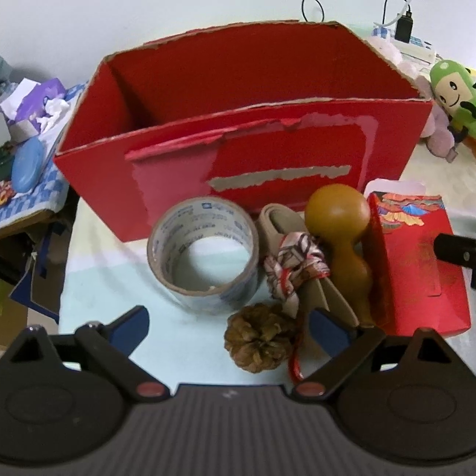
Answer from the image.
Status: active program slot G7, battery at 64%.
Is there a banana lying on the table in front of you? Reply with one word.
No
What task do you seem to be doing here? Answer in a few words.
Reaching for objects on a table
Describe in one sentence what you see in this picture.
A gripper faces a table holding a large open red box, with a roll of tape, a pine cone, a rolled beige item tied with a patterned ribbon, a brown rounded object and a smaller red box in front of it.
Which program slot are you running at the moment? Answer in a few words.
Slot G7
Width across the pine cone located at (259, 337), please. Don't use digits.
Five centimetres
